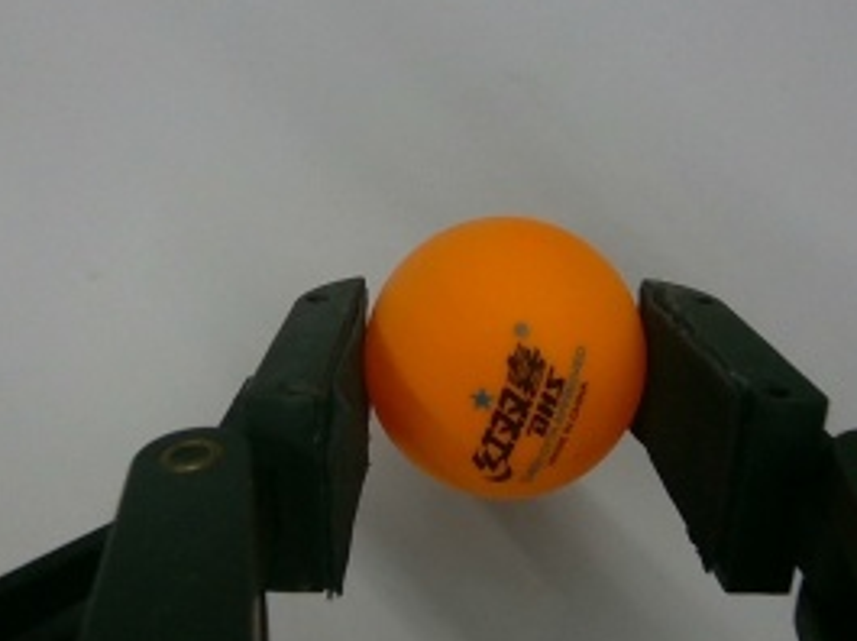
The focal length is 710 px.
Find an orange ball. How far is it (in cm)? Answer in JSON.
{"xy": [506, 354], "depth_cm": 7.3}
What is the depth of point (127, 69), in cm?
16.4
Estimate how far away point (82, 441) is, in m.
0.139
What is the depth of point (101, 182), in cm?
15.5
